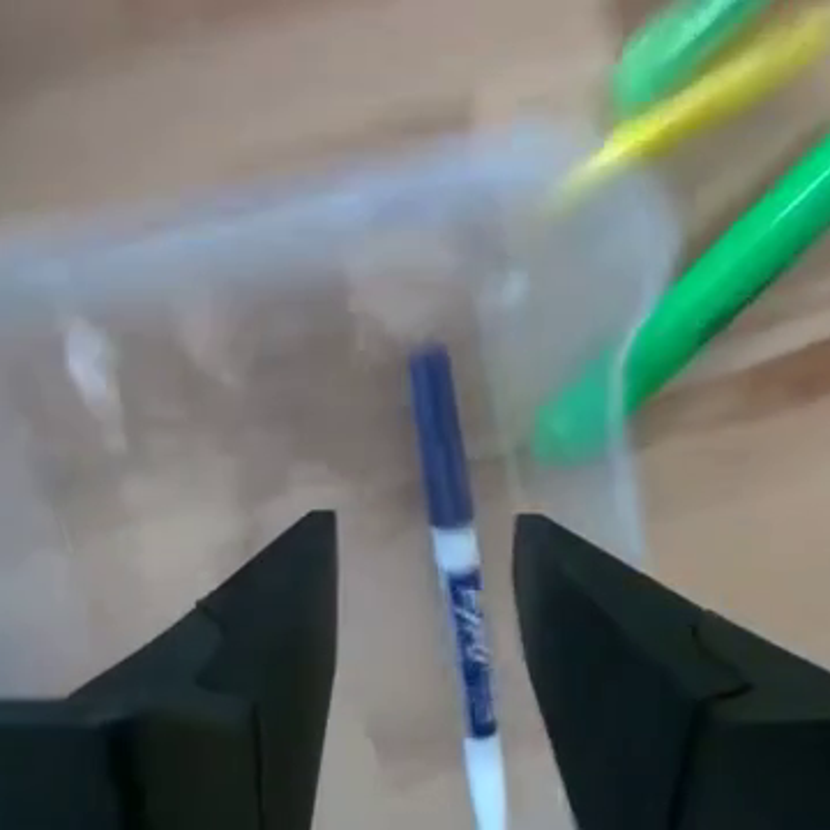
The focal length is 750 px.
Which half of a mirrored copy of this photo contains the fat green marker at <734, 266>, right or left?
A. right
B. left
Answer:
B
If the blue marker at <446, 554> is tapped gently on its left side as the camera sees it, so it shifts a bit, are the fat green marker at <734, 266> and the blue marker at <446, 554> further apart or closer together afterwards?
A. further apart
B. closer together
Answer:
B
